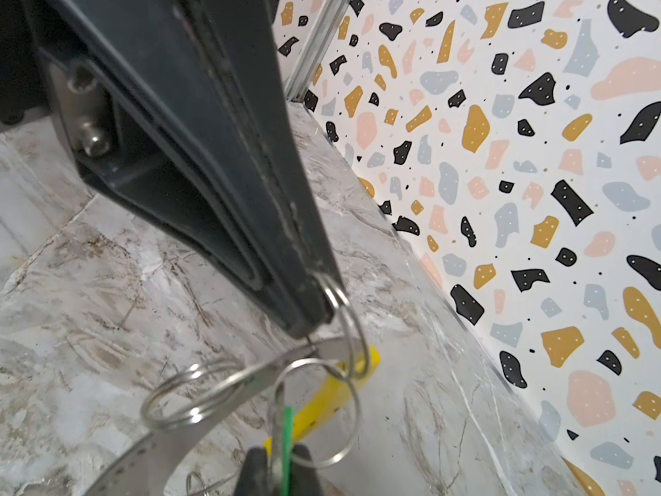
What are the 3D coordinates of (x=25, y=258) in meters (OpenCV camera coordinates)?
(-0.274, 0.009, 0.343)

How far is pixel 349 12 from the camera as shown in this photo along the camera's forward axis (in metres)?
0.792

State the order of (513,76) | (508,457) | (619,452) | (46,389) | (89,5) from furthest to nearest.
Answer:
(513,76), (619,452), (508,457), (46,389), (89,5)

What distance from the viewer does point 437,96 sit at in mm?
681

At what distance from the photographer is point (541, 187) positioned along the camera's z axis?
59.0cm

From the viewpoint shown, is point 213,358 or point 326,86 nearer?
point 213,358

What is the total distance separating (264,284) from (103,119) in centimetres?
5.4

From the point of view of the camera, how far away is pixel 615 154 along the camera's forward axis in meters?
0.533

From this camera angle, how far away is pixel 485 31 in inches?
24.53

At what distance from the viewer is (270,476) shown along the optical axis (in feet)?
0.287

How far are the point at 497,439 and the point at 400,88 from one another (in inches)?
20.13

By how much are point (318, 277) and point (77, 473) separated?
0.288 m

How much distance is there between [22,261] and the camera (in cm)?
33.8

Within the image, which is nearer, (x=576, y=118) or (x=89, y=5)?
(x=89, y=5)

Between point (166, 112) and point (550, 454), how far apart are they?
614 mm

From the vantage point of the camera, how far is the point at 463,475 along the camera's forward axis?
0.456m

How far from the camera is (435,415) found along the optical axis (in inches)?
19.26

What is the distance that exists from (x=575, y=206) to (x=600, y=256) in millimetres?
62

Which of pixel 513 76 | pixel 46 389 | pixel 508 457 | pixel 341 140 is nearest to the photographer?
pixel 46 389

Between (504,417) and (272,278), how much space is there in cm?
54.6

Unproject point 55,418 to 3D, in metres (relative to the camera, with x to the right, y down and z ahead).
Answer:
(-0.200, 0.115, 0.283)

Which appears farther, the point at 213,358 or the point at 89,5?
the point at 213,358

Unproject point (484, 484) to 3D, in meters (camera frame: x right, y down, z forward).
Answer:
(0.153, 0.226, 0.465)
